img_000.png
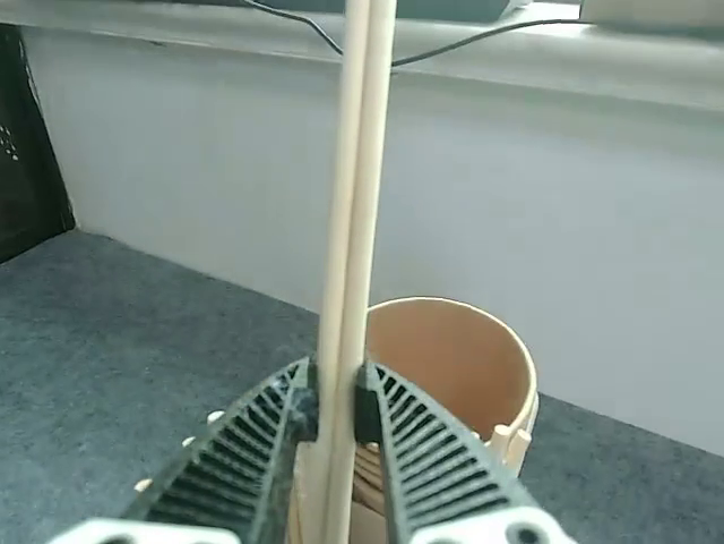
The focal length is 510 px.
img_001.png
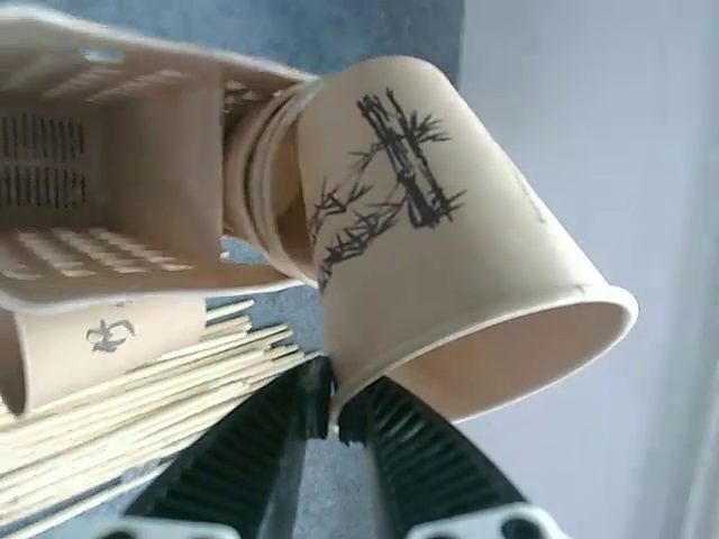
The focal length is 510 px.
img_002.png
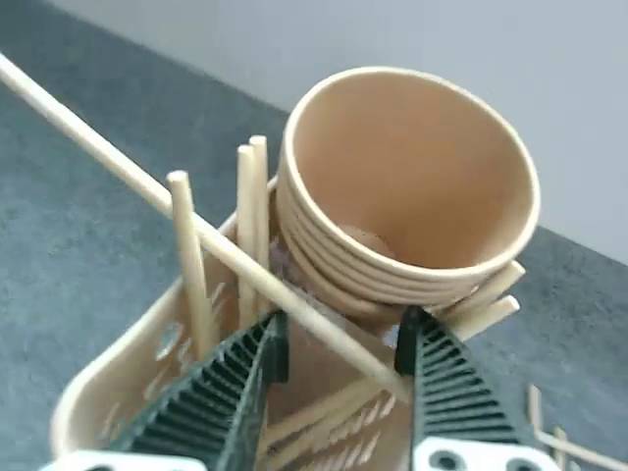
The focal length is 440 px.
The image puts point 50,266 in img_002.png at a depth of 29.8 centimetres.
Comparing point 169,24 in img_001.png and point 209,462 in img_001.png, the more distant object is point 169,24 in img_001.png.
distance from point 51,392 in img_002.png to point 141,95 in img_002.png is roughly 28.2 centimetres
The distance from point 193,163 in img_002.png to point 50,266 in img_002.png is 13.6 centimetres.
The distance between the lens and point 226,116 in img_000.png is 46.7 centimetres.
